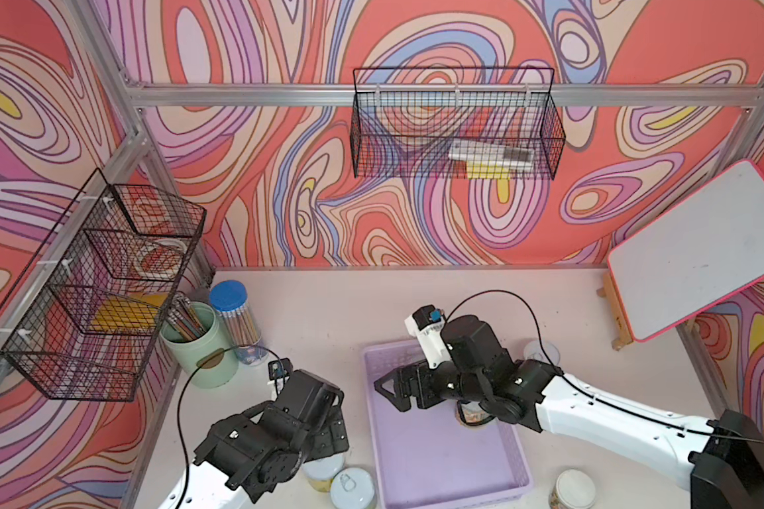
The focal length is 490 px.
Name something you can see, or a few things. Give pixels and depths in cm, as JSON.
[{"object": "pink framed whiteboard", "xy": [664, 274], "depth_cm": 110.3}, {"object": "blue lid pencil tube", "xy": [228, 297], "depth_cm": 90.8}, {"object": "wooden easel stand", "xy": [625, 336], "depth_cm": 103.5}, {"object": "green pencil cup", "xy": [193, 335], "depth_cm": 93.9}]
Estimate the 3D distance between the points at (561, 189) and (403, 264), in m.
0.425
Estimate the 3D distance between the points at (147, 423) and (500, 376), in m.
0.778
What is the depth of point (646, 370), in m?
1.019
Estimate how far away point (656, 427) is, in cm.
50.1
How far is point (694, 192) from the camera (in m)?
1.059
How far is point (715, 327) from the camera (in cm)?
109.5
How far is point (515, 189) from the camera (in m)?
1.103
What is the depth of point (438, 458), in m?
0.915
